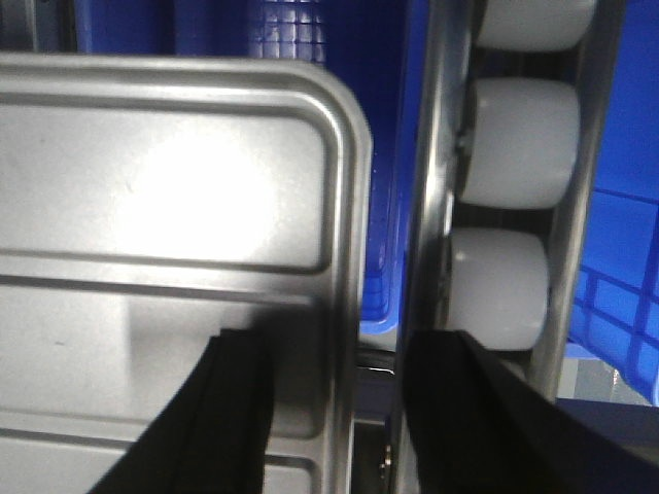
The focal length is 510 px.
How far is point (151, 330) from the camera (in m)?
0.13
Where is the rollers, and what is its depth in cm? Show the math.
Location: (504, 288)
Opposite edges: (451, 287), (547, 292)
Size in the image = √((547 - 451)² + (292 - 287)²) = 96 px
Real size ≈ 2.3 cm
Distance = focal length · real size / size in the image = 510 · 2.3 / 96 = 12.2 cm
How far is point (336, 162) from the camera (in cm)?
11.4
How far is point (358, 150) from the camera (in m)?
0.11
